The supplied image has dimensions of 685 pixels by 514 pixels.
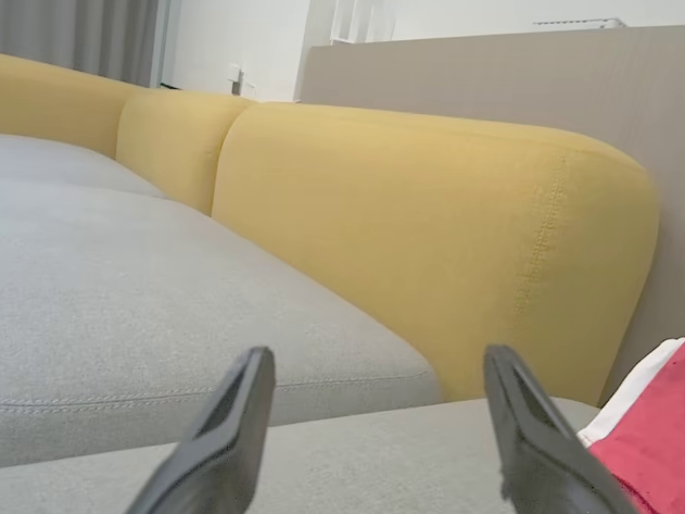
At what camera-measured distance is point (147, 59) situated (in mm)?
3302

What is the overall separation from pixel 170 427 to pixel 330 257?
57.1 cm

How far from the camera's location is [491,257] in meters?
0.71

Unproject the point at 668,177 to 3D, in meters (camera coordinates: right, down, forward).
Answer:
(0.517, -0.127, 0.827)

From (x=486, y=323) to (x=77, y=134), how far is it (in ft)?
7.36

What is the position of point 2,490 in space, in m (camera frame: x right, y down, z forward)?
(-0.173, 0.118, 0.264)

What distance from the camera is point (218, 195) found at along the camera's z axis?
5.039ft

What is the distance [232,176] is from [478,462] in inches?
47.81

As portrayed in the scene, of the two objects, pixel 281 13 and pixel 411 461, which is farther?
pixel 281 13

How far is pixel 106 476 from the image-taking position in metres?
0.29

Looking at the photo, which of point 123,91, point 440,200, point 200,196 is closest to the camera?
point 440,200

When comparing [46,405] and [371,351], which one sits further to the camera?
[371,351]

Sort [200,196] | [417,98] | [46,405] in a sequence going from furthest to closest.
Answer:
[200,196] > [417,98] > [46,405]

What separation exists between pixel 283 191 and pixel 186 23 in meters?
1.98

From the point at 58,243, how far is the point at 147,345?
1.109 ft

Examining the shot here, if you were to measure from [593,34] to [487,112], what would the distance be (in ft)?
0.83

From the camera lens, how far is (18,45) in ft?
9.69

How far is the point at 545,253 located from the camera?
0.67m

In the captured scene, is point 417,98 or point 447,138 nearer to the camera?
point 447,138

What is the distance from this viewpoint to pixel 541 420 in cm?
8.2

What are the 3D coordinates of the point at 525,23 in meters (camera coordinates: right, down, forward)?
(0.475, -0.601, 1.414)

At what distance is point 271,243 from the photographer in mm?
1221

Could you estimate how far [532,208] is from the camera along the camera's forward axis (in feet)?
2.23
